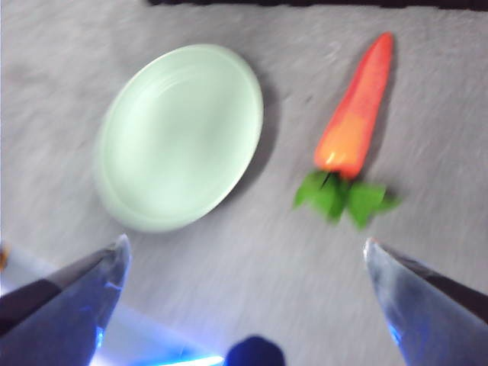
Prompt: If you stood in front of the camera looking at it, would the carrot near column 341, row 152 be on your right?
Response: no

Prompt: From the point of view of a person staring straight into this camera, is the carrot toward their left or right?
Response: left

